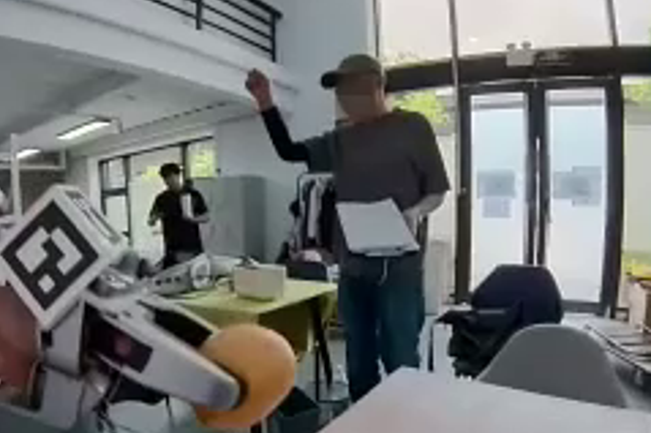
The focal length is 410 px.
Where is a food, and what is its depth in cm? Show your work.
Pixel: (249, 377)
Endpoints: (244, 427), (249, 321)
Apparent size = √((249 - 244)² + (427 - 321)²) = 106 px
Physical size ≈ 7.3 cm
Depth = focal length × physical size / apparent size = 410 × 7.3 / 106 = 28.2 cm
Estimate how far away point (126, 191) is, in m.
6.185
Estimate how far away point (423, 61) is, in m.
4.351
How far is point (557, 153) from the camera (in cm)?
383.7
